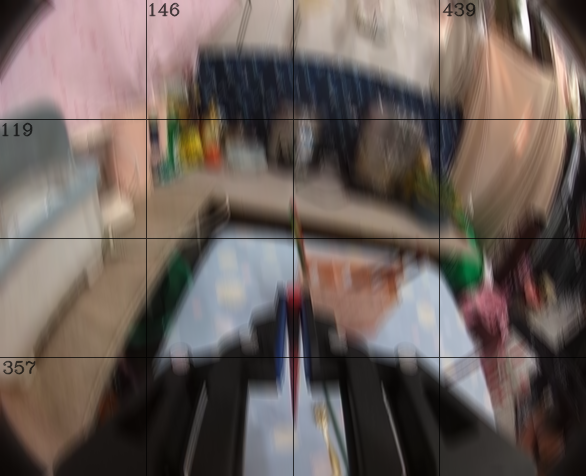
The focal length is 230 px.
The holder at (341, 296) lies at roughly 0.321 metres from the camera.
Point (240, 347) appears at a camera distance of 0.070 metres.
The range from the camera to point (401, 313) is 0.458 metres.
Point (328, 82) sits 0.886 metres from the camera.
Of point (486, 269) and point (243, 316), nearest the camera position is point (243, 316).
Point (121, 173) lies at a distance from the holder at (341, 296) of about 0.607 metres.
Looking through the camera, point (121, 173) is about 0.455 metres away.
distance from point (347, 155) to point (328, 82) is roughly 0.424 metres
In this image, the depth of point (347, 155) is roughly 1.164 metres.
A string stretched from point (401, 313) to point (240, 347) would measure 0.491 metres.
